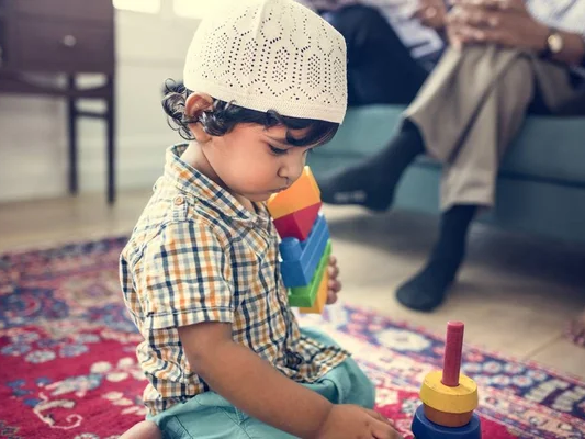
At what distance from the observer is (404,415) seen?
2.61 ft

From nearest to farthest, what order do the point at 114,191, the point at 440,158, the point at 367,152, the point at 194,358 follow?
the point at 194,358
the point at 440,158
the point at 367,152
the point at 114,191

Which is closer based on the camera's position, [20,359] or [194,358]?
[194,358]

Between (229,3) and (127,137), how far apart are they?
1.89 meters

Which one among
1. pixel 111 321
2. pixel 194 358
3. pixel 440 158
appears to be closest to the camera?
pixel 194 358

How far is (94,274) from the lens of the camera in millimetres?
1294

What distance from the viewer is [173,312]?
0.53 m

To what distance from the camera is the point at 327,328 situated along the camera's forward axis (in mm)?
1083

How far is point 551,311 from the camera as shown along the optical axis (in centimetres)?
124

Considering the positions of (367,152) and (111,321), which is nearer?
(111,321)

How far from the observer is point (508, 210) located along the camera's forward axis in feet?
4.51

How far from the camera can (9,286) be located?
3.89 feet

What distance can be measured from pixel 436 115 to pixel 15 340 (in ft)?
2.79

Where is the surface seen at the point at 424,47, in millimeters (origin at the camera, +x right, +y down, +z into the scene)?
(327, -426, 1622)

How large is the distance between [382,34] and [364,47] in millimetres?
49

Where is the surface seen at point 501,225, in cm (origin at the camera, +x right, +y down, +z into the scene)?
(45, 1, 140)

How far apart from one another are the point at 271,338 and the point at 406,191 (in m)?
0.97

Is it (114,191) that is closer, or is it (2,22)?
(2,22)

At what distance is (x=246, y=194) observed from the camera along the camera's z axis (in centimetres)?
61

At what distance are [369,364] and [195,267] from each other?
1.56ft

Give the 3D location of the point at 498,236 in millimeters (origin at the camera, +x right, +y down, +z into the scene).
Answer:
(587, 48, 1860)

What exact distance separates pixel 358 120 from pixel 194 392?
109 cm

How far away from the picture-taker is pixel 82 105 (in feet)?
7.41
